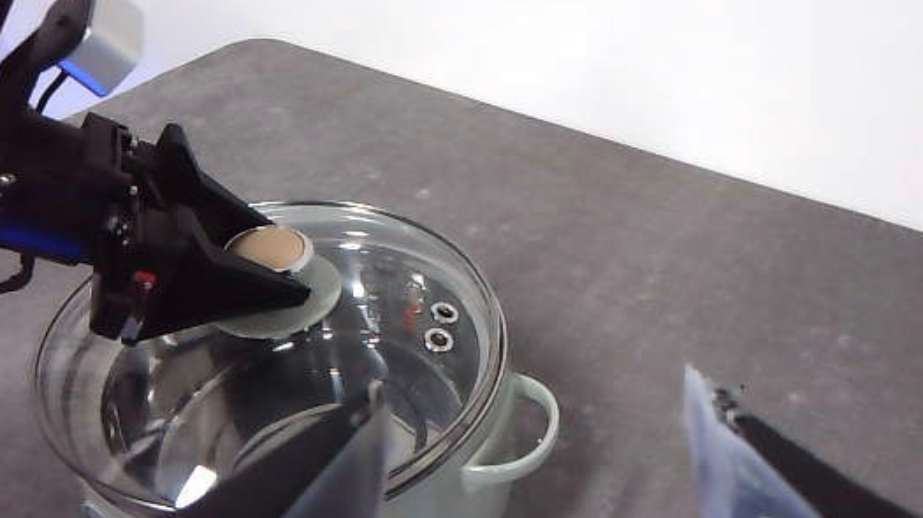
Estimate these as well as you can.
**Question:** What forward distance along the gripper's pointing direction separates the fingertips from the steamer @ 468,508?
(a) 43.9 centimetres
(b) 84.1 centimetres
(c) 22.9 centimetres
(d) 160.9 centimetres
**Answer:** c

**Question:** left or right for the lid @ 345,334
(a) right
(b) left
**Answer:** b

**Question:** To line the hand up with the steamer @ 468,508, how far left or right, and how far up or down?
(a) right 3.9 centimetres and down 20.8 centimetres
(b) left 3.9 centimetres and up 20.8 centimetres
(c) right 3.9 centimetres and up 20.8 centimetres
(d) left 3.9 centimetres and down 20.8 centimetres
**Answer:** d

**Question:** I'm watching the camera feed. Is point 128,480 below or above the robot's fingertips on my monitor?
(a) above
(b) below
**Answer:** b

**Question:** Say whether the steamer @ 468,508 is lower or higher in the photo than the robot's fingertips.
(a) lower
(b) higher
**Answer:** a

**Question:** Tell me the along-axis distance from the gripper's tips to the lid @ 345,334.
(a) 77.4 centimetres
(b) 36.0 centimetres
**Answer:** b

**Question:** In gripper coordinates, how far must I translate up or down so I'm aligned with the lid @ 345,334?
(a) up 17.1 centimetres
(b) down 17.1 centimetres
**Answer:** b

